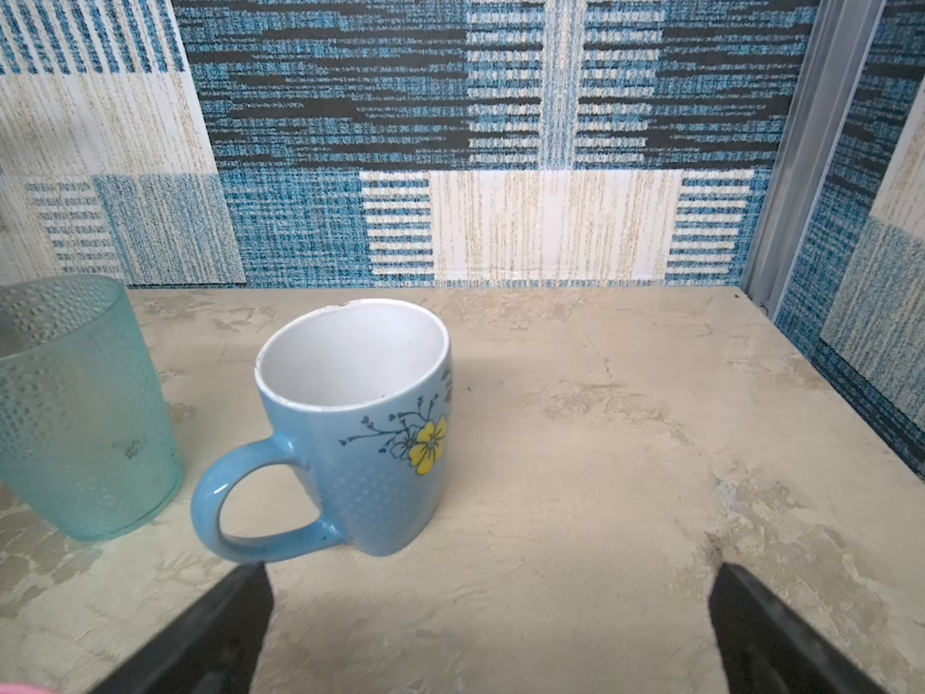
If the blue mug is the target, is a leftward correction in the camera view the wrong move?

no

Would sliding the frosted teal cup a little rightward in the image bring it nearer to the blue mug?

yes

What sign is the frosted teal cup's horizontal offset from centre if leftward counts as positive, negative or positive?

positive

